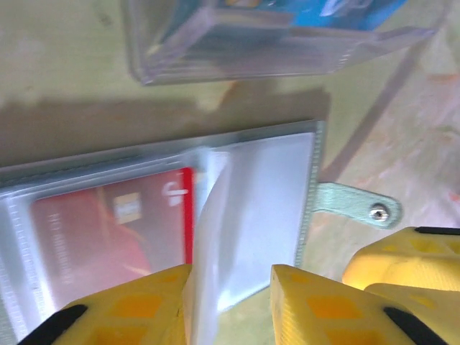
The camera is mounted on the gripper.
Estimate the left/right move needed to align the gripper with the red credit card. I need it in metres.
left by 0.044 m
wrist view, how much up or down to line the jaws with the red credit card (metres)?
up by 0.006 m
